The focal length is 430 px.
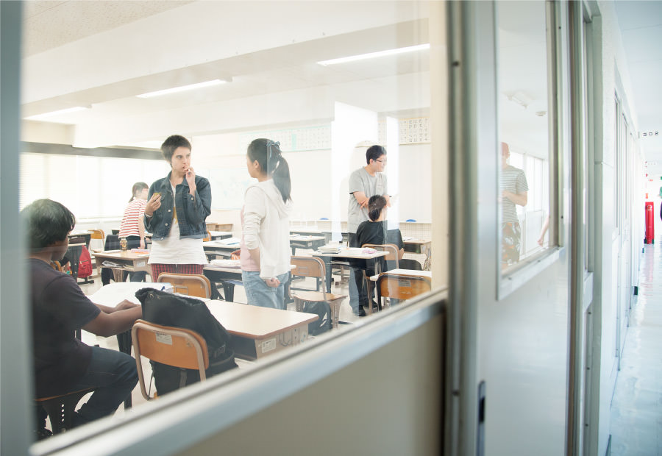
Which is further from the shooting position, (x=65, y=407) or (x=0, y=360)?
(x=65, y=407)

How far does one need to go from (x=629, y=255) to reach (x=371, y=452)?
4.82 meters

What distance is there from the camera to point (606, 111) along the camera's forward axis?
6.68ft

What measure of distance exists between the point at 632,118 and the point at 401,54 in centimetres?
329

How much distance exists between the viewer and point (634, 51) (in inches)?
165

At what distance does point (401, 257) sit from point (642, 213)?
7.96 meters

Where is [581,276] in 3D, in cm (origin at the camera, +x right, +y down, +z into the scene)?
(89, 17, 155)

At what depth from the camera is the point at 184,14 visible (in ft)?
12.0

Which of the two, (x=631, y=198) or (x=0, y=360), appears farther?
(x=631, y=198)

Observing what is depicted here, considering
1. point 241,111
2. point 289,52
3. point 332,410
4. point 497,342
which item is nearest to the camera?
point 332,410

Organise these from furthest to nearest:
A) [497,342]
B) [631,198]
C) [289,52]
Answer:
[631,198] → [289,52] → [497,342]

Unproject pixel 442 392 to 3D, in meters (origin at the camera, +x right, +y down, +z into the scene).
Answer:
(0.20, 0.30, 0.79)

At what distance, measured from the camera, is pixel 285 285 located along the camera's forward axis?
9.04 feet

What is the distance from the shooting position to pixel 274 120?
6.25 meters

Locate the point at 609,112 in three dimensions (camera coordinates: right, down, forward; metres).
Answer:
(1.41, -0.58, 2.19)

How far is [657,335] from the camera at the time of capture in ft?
13.9

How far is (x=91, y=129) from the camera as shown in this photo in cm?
233

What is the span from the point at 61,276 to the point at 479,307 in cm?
110

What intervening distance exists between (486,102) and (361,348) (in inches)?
19.1

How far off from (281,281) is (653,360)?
3.21m

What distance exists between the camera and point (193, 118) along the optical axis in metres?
7.09

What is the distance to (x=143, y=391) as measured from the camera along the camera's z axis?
1762 mm

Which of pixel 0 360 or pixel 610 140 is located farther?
pixel 610 140
